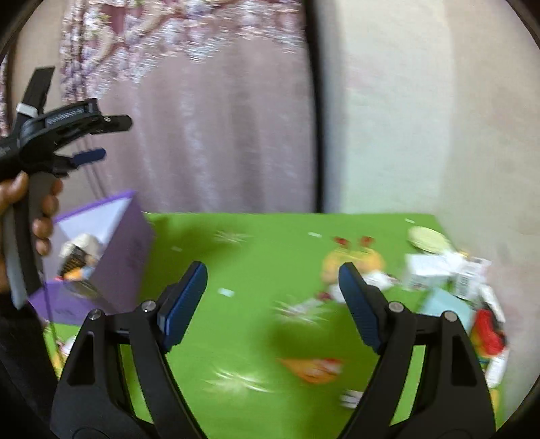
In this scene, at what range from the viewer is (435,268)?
206 mm

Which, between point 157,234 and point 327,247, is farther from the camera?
point 157,234

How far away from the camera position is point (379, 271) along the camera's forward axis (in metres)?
0.259

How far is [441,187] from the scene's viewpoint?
0.336 meters

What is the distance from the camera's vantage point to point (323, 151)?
1.896ft

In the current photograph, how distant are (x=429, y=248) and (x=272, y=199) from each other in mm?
489

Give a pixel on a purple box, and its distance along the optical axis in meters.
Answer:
(128, 257), 0.270 meters

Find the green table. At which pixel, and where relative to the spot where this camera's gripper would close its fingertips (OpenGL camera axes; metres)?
(257, 270), offset (-0.022, -0.047, -0.170)

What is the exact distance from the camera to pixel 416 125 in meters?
0.288

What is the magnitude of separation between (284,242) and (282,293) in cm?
10.4

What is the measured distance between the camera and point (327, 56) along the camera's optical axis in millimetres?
373

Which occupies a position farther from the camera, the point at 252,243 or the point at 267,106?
the point at 267,106

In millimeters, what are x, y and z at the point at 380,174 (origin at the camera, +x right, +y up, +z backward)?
(211, 77, -357)

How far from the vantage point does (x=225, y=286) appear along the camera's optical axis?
0.277 meters

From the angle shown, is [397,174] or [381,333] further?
[397,174]

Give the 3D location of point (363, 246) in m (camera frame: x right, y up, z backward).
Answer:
(0.153, -0.053, -0.316)

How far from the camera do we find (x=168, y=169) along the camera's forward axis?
63.6 centimetres

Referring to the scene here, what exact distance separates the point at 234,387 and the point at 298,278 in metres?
0.170

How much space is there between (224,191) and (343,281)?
59.1 centimetres
